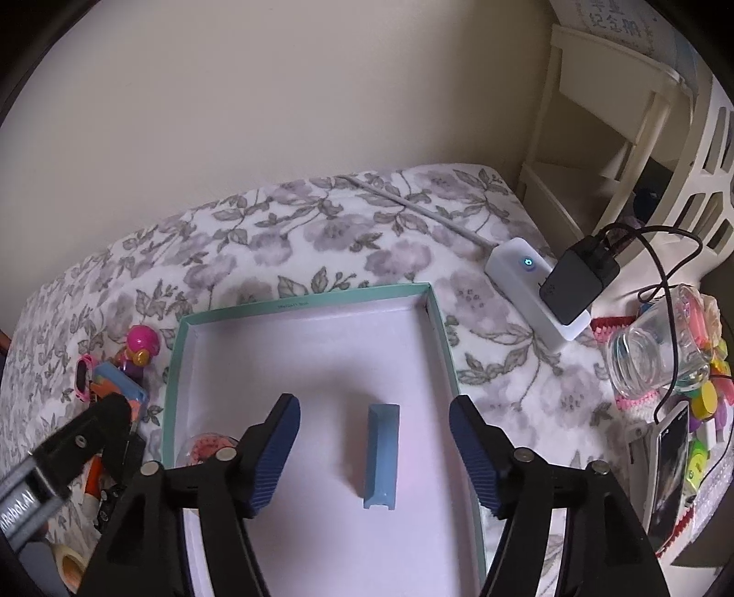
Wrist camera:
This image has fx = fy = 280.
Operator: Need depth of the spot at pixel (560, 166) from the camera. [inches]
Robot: 15.0 inches
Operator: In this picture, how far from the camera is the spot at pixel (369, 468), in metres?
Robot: 0.153 metres
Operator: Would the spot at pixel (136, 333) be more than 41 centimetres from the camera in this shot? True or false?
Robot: false
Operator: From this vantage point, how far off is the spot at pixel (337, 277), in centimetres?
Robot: 27.4 centimetres
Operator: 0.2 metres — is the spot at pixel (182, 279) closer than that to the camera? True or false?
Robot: false
